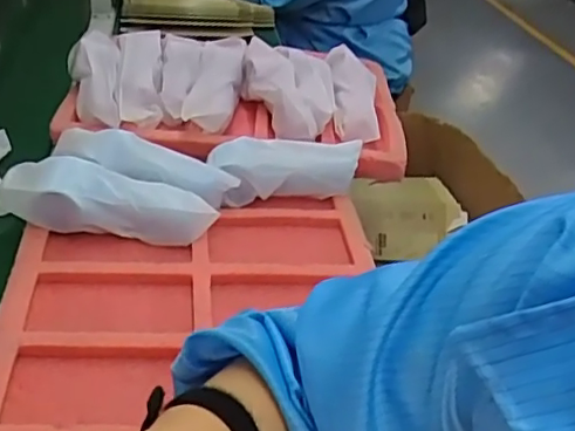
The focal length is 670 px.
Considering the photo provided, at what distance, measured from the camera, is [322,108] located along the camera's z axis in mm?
863

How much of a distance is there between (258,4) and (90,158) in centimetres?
80.7

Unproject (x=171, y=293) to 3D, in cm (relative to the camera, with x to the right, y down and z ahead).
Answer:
(-10.5, 7.0, 59.8)

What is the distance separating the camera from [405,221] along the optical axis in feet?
4.548

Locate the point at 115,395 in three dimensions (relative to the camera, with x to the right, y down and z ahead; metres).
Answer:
(-0.129, 0.135, 0.495)

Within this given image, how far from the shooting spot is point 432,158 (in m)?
1.489

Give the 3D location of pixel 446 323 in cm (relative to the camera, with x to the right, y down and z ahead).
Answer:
(7.4, 5.0, 32.0)

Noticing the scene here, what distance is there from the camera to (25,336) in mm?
517

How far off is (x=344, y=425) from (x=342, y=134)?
21.82 inches

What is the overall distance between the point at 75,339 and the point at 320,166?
1.045ft

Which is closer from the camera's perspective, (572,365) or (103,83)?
(572,365)

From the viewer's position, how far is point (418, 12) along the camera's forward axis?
5.762 feet

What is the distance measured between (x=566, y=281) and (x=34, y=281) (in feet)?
1.488

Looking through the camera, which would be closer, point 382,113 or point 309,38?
point 382,113

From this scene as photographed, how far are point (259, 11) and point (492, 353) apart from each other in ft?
3.933

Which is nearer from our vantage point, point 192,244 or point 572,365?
point 572,365

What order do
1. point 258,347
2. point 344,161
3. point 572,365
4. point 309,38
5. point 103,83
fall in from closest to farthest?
point 572,365 → point 258,347 → point 344,161 → point 103,83 → point 309,38

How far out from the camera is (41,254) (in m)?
0.606

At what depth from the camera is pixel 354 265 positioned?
2.104 feet

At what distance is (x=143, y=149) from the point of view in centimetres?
67.4

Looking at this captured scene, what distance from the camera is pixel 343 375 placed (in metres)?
0.359

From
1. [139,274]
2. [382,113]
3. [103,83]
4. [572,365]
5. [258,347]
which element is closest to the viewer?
[572,365]

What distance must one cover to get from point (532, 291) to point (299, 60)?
708mm
